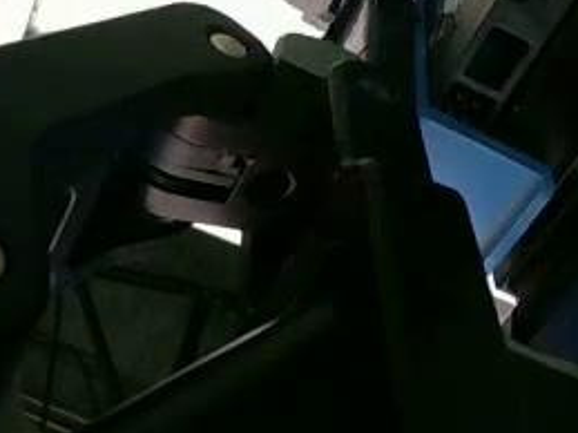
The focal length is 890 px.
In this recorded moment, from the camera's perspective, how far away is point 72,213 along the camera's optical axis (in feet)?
0.32

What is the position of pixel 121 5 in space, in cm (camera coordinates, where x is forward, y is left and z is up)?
(28.0, 5.2, 6.6)

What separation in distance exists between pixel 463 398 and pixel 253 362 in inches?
0.73

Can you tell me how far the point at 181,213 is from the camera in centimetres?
10.8

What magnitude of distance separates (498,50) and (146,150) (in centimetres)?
4.5

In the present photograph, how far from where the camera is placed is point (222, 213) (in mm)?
110

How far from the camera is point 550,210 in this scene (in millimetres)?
128

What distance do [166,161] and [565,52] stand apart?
0.05 m

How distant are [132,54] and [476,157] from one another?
45mm

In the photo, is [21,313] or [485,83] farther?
[485,83]

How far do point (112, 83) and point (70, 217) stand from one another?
0.01 metres

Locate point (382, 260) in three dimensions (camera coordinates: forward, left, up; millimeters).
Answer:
(83, -9, -4)

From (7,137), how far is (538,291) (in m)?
0.08

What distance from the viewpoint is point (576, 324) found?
0.369 feet

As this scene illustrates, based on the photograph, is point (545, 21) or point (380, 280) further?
point (545, 21)

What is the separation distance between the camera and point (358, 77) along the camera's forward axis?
0.12 metres

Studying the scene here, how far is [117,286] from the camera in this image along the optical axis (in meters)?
1.40

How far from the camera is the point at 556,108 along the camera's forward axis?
0.11 metres

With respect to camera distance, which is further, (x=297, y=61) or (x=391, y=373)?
(x=297, y=61)

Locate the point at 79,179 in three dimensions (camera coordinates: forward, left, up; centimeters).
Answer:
(9.0, 2.0, 0.4)

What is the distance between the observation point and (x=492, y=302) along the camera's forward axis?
0.08 m
